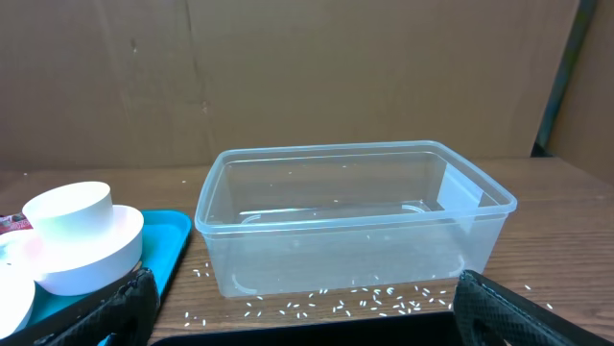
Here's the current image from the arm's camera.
Relative to the jaws, the side-to-side position of the white bowl at column 73, row 270 is 22.1 cm left.
Along the tool axis, the white bowl at column 73, row 270 sits beyond the tool tip by 15.4 cm.
